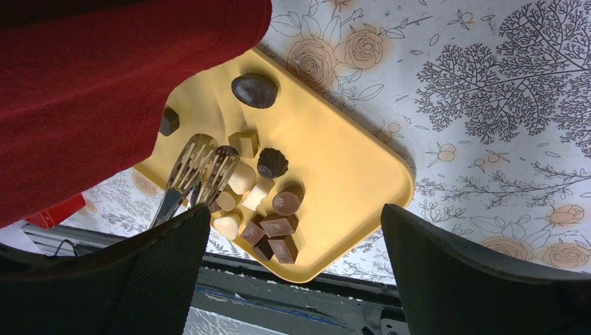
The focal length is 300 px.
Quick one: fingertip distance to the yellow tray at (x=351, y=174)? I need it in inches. 4.8 inches in a straight line.
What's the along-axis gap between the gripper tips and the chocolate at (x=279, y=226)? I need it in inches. Close to 2.9 inches.
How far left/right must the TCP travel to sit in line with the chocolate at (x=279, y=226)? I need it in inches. It's 0.7 inches left.
